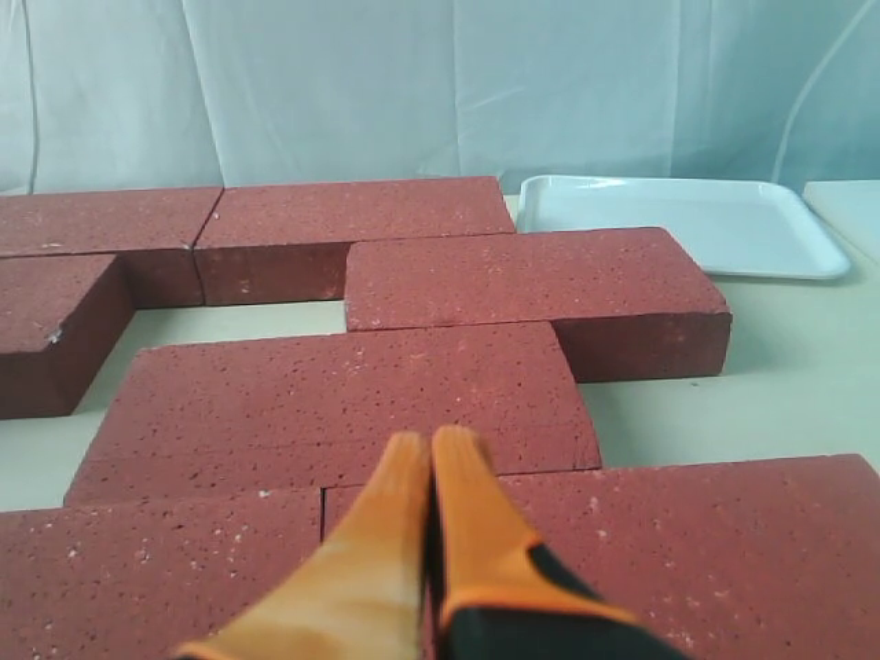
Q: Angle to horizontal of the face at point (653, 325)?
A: 86°
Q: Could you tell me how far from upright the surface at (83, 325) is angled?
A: 3°
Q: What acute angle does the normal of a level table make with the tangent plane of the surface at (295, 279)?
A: 4°
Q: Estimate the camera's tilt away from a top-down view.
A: 54°
